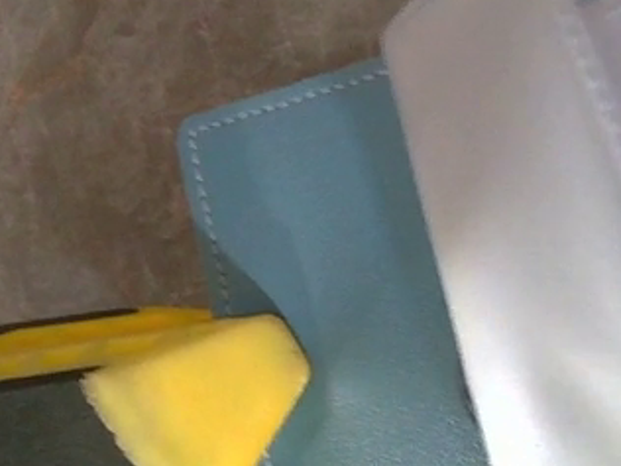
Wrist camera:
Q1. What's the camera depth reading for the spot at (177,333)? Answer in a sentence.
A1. The depth is 143mm.

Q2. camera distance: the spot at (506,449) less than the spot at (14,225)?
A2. yes

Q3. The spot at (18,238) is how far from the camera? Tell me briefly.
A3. 253mm, roughly.

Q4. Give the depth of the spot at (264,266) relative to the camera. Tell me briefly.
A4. Roughly 152mm from the viewpoint.

